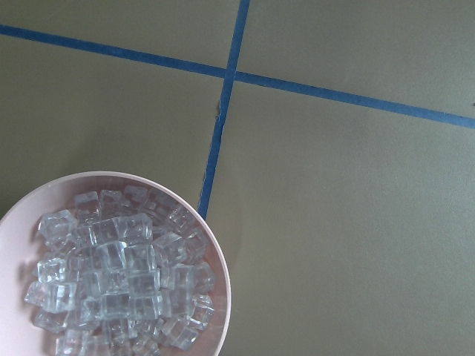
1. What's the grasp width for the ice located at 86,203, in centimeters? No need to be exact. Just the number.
2
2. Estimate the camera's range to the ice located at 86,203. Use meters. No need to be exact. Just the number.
0.31
